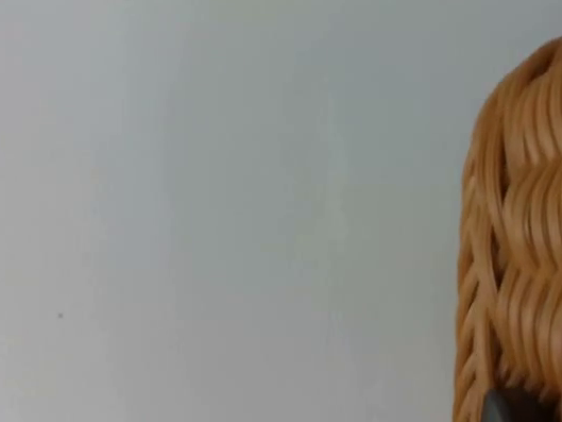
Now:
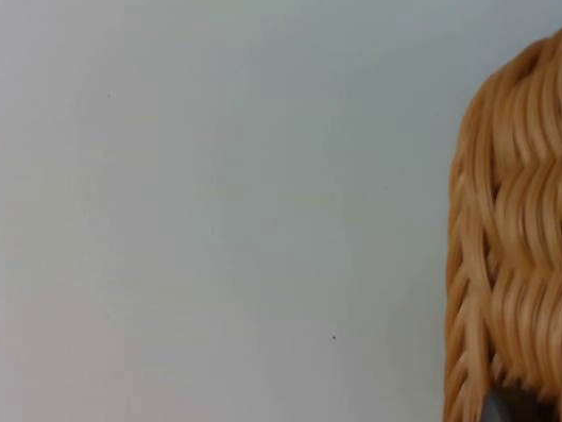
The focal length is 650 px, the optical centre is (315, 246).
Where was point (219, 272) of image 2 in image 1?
[350, 166]
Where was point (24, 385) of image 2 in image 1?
[149, 289]
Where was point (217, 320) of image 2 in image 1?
[349, 221]
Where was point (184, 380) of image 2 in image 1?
[315, 287]
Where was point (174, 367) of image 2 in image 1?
[304, 273]
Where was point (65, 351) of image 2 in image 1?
[188, 254]
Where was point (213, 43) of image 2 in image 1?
out of view
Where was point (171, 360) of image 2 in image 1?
[300, 266]
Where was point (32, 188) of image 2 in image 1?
[141, 75]
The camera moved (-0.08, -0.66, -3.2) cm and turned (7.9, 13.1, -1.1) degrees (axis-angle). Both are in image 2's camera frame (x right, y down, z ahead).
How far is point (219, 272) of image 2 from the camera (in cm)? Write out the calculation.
In image 1: (350, 166)
Lens distortion: small
With the camera's turn undone = (350, 166) rotated by (-7.9, -13.1, 1.1) degrees = (201, 255)
Disparity in x = 201 − 219 = -18 px
Pixels from centre = 201 − 315 = -114 px
Depth = (focal length × move right − pixels from centre × move ahead) ÷ disparity = (650 × (-0.08) − (-114) × (-3.2)) ÷ (-18) = (-52 − 364.8) ÷ (-18) = -416.8 ÷ (-18) = 23.2 cm
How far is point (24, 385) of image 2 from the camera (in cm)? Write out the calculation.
In image 1: (149, 289)
Lens distortion: small
With the camera's turn undone = (149, 289) rotated by (-7.9, -13.1, 1.1) degrees = (-30, 384)
Disparity in x = -30 − 24 = -54 px
Pixels from centre = -30 − 315 = -345 px
Depth = (focal length × move right − pixels from centre × move ahead) ÷ disparity = (650 × (-0.08) − (-345) × (-3.2)) ÷ (-54) = (-52 − 1104) ÷ (-54) = -1156 ÷ (-54) = 21.4 cm
